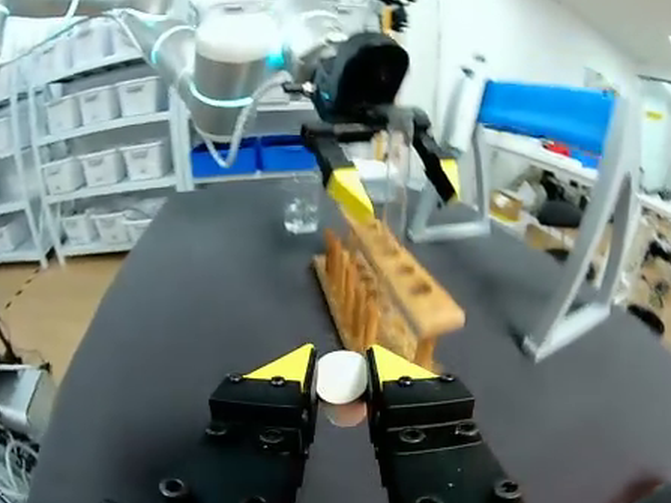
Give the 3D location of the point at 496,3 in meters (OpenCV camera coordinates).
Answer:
(1.579, -2.425, 2.100)

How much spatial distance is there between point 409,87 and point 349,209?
2.549m

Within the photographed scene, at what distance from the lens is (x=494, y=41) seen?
2294mm

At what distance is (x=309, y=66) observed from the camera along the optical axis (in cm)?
30.6

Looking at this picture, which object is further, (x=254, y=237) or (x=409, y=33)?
(x=409, y=33)

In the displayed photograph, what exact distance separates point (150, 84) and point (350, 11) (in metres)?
1.294

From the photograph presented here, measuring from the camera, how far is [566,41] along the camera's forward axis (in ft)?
7.900

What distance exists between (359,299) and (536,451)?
209mm

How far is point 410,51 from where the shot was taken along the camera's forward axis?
2.197 meters

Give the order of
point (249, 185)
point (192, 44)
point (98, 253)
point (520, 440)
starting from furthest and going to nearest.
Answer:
point (98, 253), point (249, 185), point (192, 44), point (520, 440)

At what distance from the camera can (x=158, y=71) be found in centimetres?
42.4

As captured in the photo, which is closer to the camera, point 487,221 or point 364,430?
point 364,430

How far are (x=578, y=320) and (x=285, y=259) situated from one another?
40.5cm

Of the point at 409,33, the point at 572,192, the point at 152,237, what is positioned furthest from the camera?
the point at 572,192

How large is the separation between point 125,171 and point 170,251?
1.841 m

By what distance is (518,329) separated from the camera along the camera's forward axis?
31.0 centimetres

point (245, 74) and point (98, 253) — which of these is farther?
point (98, 253)

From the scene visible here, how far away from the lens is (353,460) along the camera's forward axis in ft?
0.638

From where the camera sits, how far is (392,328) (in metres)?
0.303

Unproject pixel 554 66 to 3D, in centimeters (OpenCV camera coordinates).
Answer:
(253.5, -210.2, 253.7)

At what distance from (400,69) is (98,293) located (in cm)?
201.0

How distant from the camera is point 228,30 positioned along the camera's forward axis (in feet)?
0.960

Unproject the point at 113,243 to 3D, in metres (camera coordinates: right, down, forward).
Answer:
(-1.549, -0.030, 1.814)
